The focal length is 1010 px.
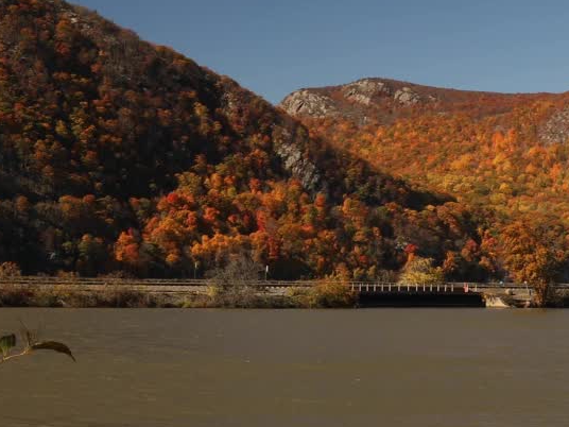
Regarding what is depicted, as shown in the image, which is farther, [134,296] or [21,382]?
[134,296]

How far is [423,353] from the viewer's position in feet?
131

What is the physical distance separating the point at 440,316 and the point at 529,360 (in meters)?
36.7

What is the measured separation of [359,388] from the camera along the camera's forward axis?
27.7 metres

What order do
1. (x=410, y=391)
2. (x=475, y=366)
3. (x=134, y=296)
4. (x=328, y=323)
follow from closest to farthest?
(x=410, y=391), (x=475, y=366), (x=328, y=323), (x=134, y=296)

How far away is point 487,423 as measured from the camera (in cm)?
2081

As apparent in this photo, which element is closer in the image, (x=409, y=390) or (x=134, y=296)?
(x=409, y=390)

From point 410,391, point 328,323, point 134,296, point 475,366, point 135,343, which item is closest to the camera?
point 410,391

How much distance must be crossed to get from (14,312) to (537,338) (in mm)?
31986

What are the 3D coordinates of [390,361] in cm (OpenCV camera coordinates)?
(378, 526, 3595)

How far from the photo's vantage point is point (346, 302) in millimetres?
79152

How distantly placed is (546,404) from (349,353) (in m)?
16.3

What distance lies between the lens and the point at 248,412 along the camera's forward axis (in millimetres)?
22667

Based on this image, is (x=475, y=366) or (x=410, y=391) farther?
(x=475, y=366)

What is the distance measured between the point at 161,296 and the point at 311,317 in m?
14.0

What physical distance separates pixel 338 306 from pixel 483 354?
4034 centimetres

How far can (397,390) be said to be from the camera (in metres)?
27.1

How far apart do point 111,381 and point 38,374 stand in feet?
8.61

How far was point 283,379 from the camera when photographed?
29541 mm

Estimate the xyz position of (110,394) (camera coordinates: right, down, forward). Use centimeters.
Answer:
(-425, 447, 2574)

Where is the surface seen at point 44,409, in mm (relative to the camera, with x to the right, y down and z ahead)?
(-5175, 4236, 22723)

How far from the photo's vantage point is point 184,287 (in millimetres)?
78101

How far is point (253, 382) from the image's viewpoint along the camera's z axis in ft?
94.1
